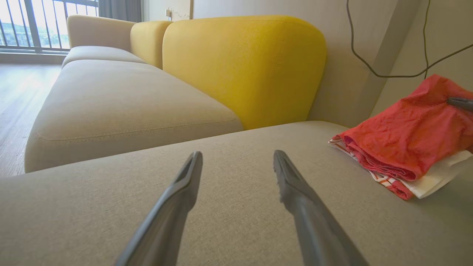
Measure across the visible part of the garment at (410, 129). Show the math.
Real size ≈ 12.8 cm
Edges: (394, 103), (432, 164)
Apparent size = √((432 − 394)² + (164 − 103)²) = 72 px
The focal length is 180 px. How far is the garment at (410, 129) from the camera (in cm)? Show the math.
Depth = focal length × real size / apparent size = 180 × 12.8 / 72 = 32.0 cm
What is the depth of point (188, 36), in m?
0.981
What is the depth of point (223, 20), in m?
0.776
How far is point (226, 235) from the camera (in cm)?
16.7
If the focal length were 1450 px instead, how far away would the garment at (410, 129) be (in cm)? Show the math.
Depth = focal length × real size / apparent size = 1450 × 12.8 / 72 = 257.8 cm
